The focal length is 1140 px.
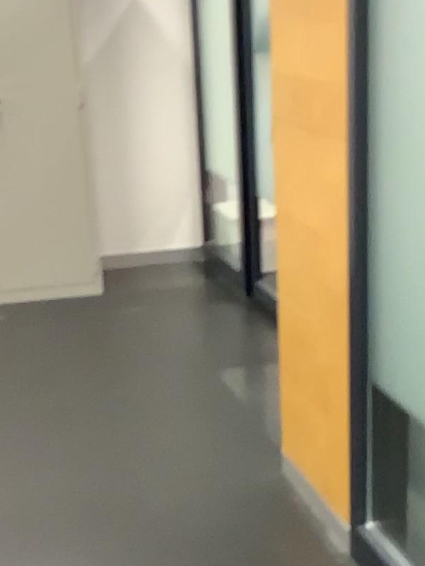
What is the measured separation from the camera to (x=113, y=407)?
4062 mm

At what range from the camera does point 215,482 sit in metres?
3.41

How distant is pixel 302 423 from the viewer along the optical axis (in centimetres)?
319

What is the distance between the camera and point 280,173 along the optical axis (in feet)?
10.5

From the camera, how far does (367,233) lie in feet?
8.91

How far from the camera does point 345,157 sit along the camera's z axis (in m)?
2.70

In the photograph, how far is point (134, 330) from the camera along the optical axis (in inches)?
195

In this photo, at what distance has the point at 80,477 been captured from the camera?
11.4 feet
